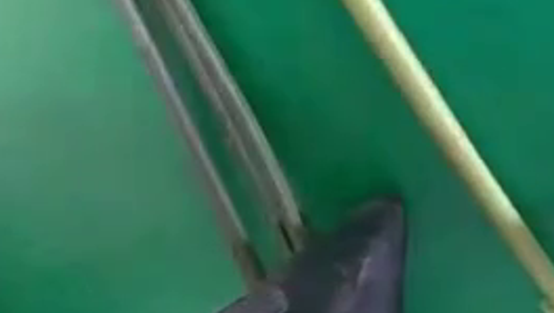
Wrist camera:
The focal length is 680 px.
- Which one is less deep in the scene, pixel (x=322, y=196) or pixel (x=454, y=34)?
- pixel (x=454, y=34)
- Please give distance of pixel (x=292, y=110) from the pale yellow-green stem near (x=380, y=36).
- about 19 mm
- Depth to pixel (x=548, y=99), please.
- about 91 mm
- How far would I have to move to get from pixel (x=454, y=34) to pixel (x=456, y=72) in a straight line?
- about 6 mm
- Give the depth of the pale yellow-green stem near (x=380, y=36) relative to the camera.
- about 91 mm
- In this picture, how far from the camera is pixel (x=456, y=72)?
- about 92 mm
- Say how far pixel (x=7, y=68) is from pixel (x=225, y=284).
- about 49 mm
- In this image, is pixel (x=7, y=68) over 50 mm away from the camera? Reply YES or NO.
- YES
